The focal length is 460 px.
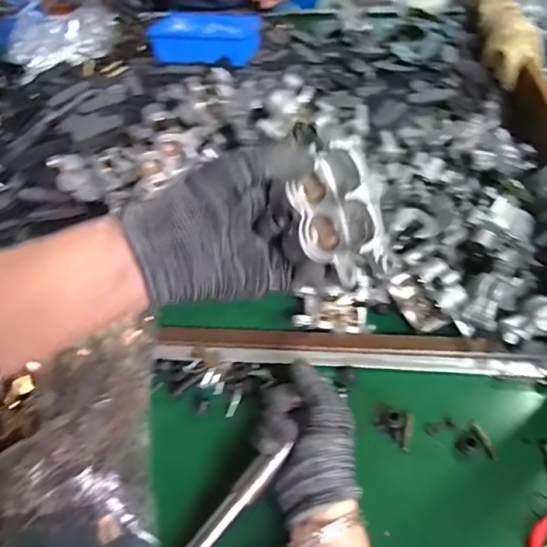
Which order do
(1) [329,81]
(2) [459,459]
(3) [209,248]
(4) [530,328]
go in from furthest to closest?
(1) [329,81] → (4) [530,328] → (2) [459,459] → (3) [209,248]

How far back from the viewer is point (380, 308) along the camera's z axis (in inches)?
20.52

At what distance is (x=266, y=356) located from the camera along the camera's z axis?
0.482 m

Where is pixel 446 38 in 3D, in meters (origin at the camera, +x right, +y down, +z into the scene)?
(0.308, -0.418, 0.812)

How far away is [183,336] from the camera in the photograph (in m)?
0.493

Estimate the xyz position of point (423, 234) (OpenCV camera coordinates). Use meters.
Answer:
(0.165, -0.043, 0.501)

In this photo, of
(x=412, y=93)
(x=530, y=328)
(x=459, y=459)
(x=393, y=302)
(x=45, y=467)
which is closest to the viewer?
(x=45, y=467)

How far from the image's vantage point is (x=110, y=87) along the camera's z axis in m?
0.751

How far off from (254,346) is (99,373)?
158mm

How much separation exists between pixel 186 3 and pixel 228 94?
66.1cm

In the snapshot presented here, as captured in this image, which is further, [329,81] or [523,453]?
[329,81]

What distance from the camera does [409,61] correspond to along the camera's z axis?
31.11 inches

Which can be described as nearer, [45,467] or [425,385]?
[45,467]

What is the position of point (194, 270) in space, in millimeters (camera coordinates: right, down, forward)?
(-48, -2, 274)

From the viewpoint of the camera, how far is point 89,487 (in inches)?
14.38

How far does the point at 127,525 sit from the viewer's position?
1.197 ft

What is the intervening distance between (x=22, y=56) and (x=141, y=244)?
0.852 meters

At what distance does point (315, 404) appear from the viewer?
14.39 inches

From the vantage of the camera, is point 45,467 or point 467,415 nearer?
point 45,467

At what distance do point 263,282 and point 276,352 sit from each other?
0.191m

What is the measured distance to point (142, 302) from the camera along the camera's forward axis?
0.897ft

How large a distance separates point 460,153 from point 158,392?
46.8cm

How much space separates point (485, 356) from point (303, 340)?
19.0cm
